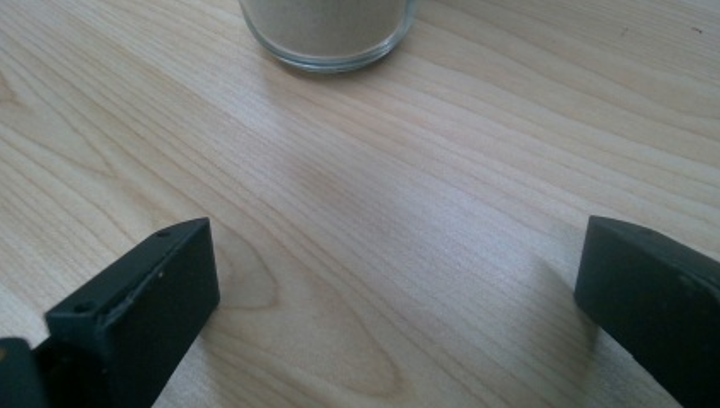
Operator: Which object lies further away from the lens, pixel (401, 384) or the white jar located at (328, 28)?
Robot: the white jar located at (328, 28)
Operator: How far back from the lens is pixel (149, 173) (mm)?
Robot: approx. 105 mm
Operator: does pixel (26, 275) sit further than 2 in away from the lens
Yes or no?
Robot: yes
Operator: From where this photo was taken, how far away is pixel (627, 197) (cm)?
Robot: approx. 10.4 cm
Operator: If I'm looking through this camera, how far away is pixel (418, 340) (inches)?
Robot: approx. 3.4 in
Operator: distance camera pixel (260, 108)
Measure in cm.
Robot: approx. 11.6 cm
